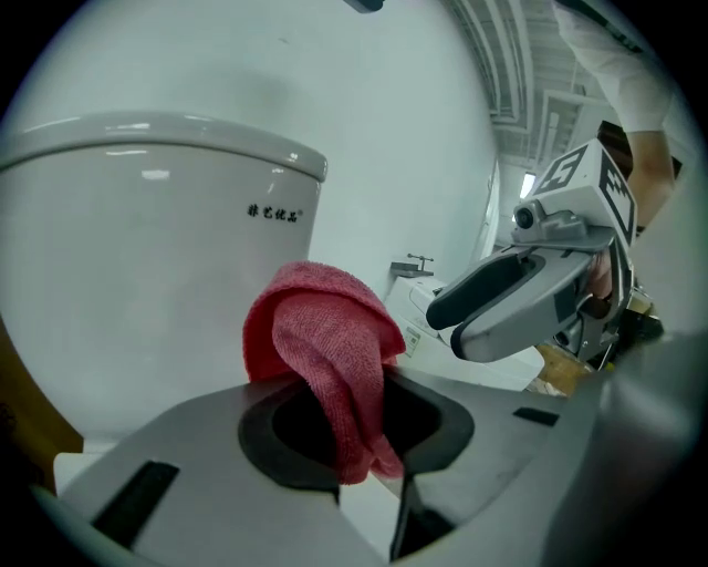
Of the surface at (289, 151) and the red cloth near (332, 354), which is a longer way from the camera?
Options: the red cloth near (332, 354) | the surface at (289, 151)
the surface at (289, 151)
Is it the surface at (438, 229) or the surface at (281, 165) that's closer to the camera?
Options: the surface at (281, 165) | the surface at (438, 229)
the surface at (281, 165)
Where along the depth axis is the surface at (459, 241), counting from the camera?
Options: 1113 mm | 2257 mm
1113 mm
Let me know how far beyond the surface at (306, 134) the surface at (408, 291) sits along the viewing direction.
Options: 191 mm | 530 mm | 318 mm
318 mm
Work out how far the surface at (447, 387) is from the camera's viewpoint.
Options: 107 mm | 65 mm | 40 mm
65 mm
How far would I have to move to get from the red cloth near (332, 354) to the surface at (438, 229) in a straight line?
Options: 970 mm | 1613 mm | 584 mm
970 mm
